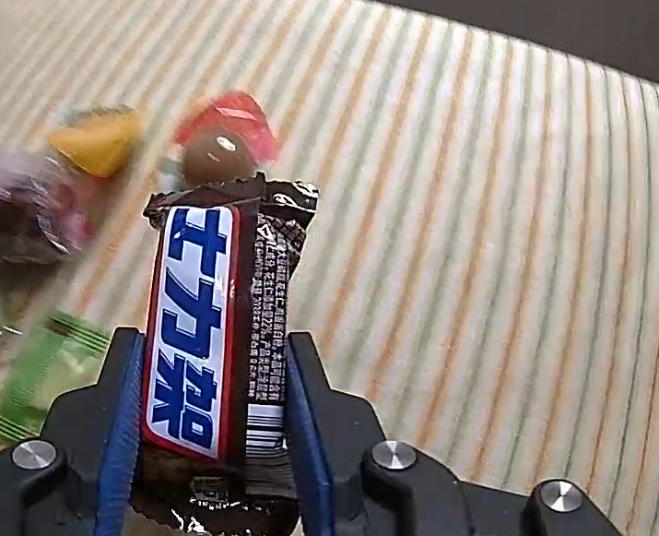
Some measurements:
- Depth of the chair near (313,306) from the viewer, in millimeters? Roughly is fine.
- No chair in view, so I can't say.
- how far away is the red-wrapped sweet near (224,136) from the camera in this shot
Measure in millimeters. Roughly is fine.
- Roughly 184 mm.
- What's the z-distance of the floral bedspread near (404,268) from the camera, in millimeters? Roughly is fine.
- I can't spot any floral bedspread.
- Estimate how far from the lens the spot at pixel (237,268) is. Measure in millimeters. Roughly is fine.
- Estimated at 117 mm.
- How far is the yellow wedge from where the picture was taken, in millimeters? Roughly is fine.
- About 167 mm from the camera.
